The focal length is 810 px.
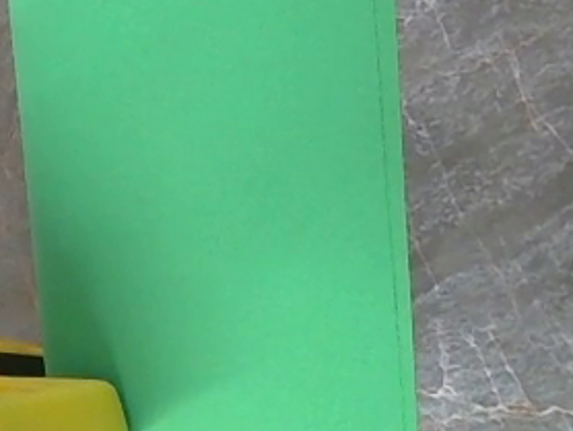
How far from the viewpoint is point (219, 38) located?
0.154 m

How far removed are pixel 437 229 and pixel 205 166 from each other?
51mm

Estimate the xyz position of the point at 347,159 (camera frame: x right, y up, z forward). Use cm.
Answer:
(1.1, 1.0, 14.0)

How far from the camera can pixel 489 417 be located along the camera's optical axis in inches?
5.11

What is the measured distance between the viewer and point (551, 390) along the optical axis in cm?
12.2

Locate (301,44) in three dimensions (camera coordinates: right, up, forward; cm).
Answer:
(0.3, 3.1, 14.3)

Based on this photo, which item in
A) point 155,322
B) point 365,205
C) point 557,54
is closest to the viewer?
point 557,54

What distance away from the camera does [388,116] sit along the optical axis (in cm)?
13.4

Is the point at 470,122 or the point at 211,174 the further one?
the point at 211,174

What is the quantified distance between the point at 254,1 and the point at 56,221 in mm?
71

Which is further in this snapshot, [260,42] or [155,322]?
[155,322]

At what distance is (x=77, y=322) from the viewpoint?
0.185 meters

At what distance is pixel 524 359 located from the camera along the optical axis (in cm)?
12.4

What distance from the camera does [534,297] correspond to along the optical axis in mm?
121

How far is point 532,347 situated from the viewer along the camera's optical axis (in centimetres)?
12.3

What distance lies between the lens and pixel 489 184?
0.123 m

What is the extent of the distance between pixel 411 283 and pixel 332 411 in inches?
1.21

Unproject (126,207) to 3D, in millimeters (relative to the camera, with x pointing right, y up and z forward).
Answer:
(-33, 2, 173)

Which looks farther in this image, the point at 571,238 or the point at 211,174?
the point at 211,174

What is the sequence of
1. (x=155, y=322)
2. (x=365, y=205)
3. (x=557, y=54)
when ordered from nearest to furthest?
(x=557, y=54), (x=365, y=205), (x=155, y=322)

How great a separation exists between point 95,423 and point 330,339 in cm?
5.2

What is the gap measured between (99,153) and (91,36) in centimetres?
2.5

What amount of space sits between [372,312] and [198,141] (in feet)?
0.159
